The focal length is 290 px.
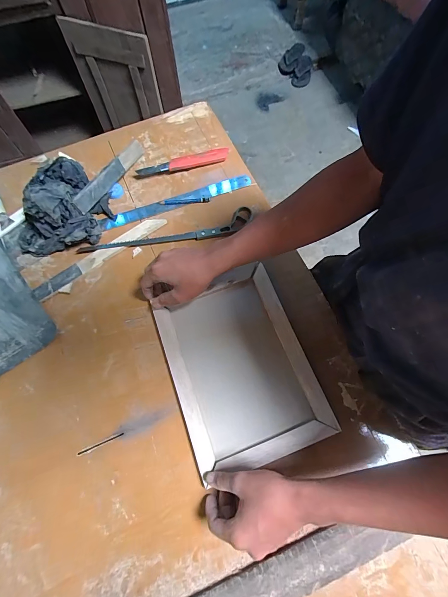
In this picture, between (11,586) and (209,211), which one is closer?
(11,586)

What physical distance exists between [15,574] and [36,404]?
207 millimetres

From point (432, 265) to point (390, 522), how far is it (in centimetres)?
24.5

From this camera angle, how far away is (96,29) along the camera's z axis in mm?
901

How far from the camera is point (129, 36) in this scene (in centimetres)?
90.8

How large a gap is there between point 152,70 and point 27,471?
1181 millimetres

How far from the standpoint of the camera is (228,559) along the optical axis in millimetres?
386

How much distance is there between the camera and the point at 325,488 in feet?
1.02

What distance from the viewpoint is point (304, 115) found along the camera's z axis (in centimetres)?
173.8

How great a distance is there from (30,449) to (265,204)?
570 millimetres

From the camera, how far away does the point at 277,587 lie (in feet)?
1.18

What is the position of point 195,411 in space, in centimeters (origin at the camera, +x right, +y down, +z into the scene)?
(-4.2, 16.8, 43.6)

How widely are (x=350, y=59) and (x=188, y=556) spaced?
84.37 inches

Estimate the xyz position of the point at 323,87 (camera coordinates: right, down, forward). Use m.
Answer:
(0.614, -1.302, 1.821)

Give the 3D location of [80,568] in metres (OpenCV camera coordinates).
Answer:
(-0.185, 0.349, 0.380)

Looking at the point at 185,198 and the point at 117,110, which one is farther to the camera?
the point at 117,110

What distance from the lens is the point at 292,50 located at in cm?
188.7

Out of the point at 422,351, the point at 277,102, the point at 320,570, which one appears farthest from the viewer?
the point at 277,102

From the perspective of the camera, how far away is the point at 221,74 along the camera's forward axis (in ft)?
6.06

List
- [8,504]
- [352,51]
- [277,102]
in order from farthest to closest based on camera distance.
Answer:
[277,102] > [352,51] > [8,504]

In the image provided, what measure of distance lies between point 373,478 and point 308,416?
0.434 ft

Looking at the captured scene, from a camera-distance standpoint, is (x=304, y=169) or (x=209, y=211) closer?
(x=209, y=211)

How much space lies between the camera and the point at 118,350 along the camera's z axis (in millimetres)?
482
